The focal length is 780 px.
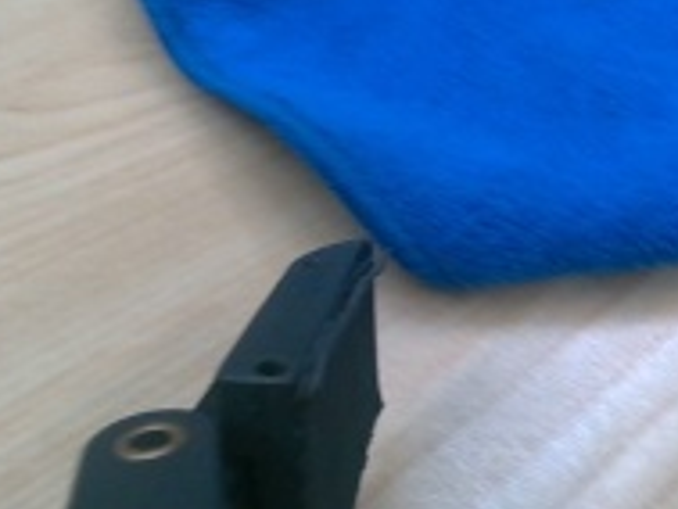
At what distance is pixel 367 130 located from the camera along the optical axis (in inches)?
5.99

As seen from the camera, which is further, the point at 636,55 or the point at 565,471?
the point at 636,55

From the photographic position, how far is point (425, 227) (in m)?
0.138

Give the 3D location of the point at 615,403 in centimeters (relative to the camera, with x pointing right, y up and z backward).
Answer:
(4.6, -2.5, -12.5)

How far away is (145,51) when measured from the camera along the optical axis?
181mm

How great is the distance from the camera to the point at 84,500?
6.5 centimetres

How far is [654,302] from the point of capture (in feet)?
0.438

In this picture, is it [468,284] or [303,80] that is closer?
[468,284]

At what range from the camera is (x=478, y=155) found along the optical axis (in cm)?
14.8

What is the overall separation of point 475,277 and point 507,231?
0.010m

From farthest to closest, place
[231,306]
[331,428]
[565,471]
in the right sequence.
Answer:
[231,306] → [565,471] → [331,428]

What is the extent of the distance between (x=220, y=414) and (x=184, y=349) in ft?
0.226

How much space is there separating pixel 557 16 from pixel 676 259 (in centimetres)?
6.6

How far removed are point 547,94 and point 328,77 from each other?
0.046 m

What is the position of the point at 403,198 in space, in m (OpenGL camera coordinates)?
(0.012, 0.010, -0.141)

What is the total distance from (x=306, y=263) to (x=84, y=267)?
7.0 cm

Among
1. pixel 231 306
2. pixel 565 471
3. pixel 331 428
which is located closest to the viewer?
pixel 331 428

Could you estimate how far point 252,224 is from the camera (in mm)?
153

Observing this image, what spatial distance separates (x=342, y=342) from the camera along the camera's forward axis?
8.1 cm

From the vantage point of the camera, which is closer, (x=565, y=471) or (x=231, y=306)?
(x=565, y=471)

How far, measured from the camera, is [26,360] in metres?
0.143

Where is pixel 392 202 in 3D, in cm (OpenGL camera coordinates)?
(1.0, 0.9, -14.1)
